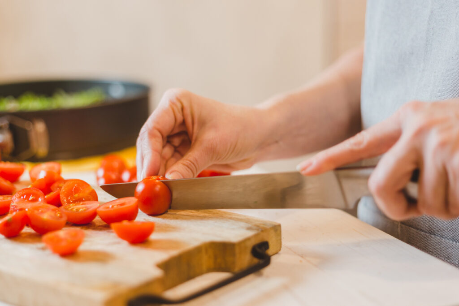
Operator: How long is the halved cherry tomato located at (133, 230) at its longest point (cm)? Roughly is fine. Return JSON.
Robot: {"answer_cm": 3}
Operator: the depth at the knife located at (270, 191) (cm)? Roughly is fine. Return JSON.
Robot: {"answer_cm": 57}
